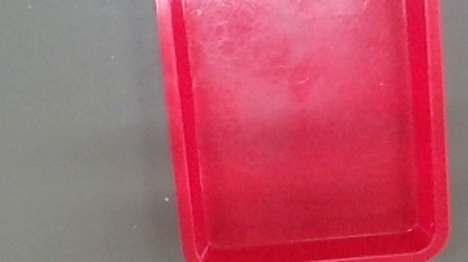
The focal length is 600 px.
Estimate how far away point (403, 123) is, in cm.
59.9
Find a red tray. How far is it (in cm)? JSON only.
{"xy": [299, 34], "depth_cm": 59.0}
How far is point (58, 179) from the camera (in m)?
0.616
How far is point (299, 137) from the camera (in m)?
0.604
